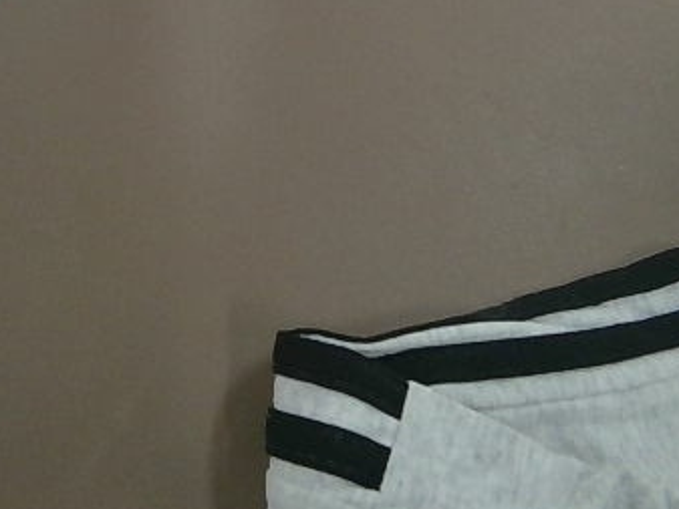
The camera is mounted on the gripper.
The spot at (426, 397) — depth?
~10.3 inches
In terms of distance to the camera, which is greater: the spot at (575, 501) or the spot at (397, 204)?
The spot at (397, 204)
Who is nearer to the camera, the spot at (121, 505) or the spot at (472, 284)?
The spot at (121, 505)
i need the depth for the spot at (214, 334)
~10.8 inches
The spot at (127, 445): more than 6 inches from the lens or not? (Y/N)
Y
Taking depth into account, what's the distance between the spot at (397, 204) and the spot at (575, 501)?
~4.2 inches
